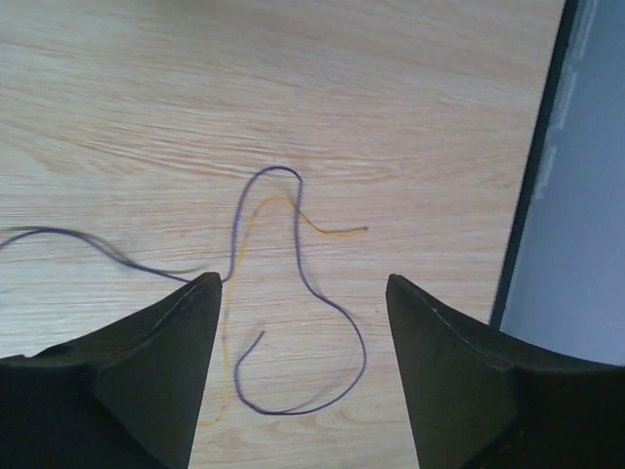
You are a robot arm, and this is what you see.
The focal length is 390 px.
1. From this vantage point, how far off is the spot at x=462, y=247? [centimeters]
31.7
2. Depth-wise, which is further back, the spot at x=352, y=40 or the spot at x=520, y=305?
spot at x=520, y=305
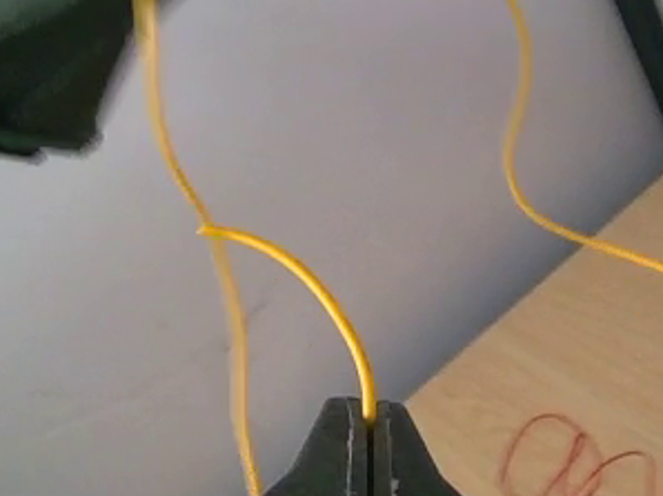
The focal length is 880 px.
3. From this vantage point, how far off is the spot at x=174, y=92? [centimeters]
70.2
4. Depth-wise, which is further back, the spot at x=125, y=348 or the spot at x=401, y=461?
spot at x=125, y=348
